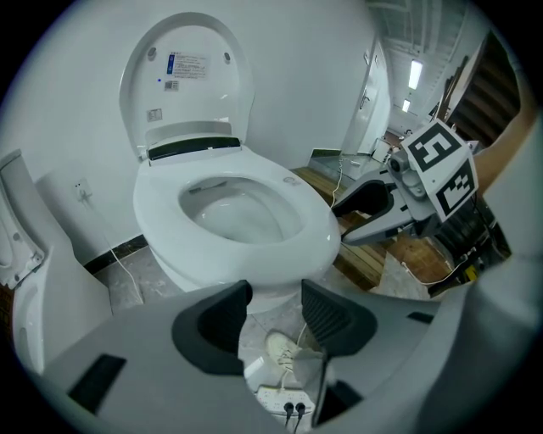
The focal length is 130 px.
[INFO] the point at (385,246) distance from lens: 67.0 cm
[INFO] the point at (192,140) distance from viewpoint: 31.7 cm
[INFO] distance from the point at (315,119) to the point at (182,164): 109.4 cm
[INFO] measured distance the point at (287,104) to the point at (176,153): 74.5 cm
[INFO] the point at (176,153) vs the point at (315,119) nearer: the point at (176,153)
